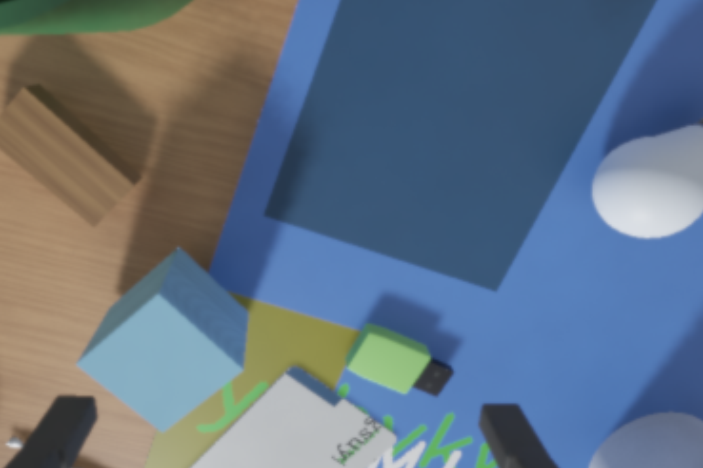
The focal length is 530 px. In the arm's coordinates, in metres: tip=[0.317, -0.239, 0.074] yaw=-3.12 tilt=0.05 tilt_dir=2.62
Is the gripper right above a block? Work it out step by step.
Block: at (61, 153)
Going straight down, the gripper lands at: (286, 305)
Offset right in the picture ≈ -0.065 m
Offset up in the picture ≈ 0.052 m
Picture right, in the arm's axes = (cos(yaw), sin(yaw)) = (cos(-3.12), sin(-3.12)) = (-1.000, -0.022)
Picture up, in the arm's axes = (-sin(yaw), cos(yaw)) = (0.022, -1.000)
Move = offset right · picture right + offset up · picture up = -0.065 · (-1.000, -0.022) + 0.052 · (0.022, -1.000) = (0.066, -0.051) m
Goal = tip + move = (0.317, -0.239) + (0.066, -0.051) = (0.383, -0.290) m
Length of the move = √(0.066² + (-0.051)²) = 0.083 m
Lined up (within 0.02 m)? 0.083 ≥ 0.02, so no
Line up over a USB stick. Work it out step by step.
USB stick: at (397, 362)
Going straight down, the gripper lands at: (286, 305)
Offset right in the picture ≈ 0.040 m
Offset up in the picture ≈ -0.018 m
Picture right, in the arm's axes = (cos(yaw), sin(yaw)) = (cos(-3.12), sin(-3.12)) = (-1.000, -0.022)
Picture up, in the arm's axes = (-sin(yaw), cos(yaw)) = (0.022, -1.000)
Move = offset right · picture right + offset up · picture up = 0.040 · (-1.000, -0.022) + (-0.018) · (0.022, -1.000) = (-0.040, 0.017) m
Goal = tip + move = (0.317, -0.239) + (-0.040, 0.017) = (0.277, -0.222) m
Length of the move = √((-0.040)² + 0.017²) = 0.043 m
Lined up before the move (within 0.02 m)? 0.043 ≥ 0.02, so no
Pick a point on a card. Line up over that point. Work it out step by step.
Card: at (277, 465)
Going straight down, the gripper lands at: (286, 305)
Offset right in the picture ≈ -0.002 m
Offset up in the picture ≈ -0.070 m
Picture right, in the arm's axes = (cos(yaw), sin(yaw)) = (cos(-3.12), sin(-3.12)) = (-1.000, -0.022)
Picture up, in the arm's axes = (-sin(yaw), cos(yaw)) = (0.022, -1.000)
Move = offset right · picture right + offset up · picture up = -0.002 · (-1.000, -0.022) + (-0.070) · (0.022, -1.000) = (0.000, 0.070) m
Goal = tip + move = (0.317, -0.239) + (0.000, 0.070) = (0.317, -0.169) m
Length of the move = √(0.000² + 0.070²) = 0.070 m
Lined up before the move (within 0.02 m)? 0.070 ≥ 0.02, so no
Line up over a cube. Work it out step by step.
Cube: at (168, 341)
Going straight down, the gripper lands at: (286, 305)
Offset right in the picture ≈ -0.033 m
Offset up in the picture ≈ 0.007 m (as if seen from straight overhead; perspective puts the point's pixel below the landing spot)
Picture right, in the arm's axes = (cos(yaw), sin(yaw)) = (cos(-3.12), sin(-3.12)) = (-1.000, -0.022)
Picture up, in the arm's axes = (-sin(yaw), cos(yaw)) = (0.022, -1.000)
Move = offset right · picture right + offset up · picture up = -0.033 · (-1.000, -0.022) + 0.007 · (0.022, -1.000) = (0.033, -0.006) m
Goal = tip + move = (0.317, -0.239) + (0.033, -0.006) = (0.350, -0.245) m
Length of the move = √(0.033² + (-0.006)²) = 0.034 m
Lined up before the move (within 0.02 m)? 0.034 ≥ 0.02, so no
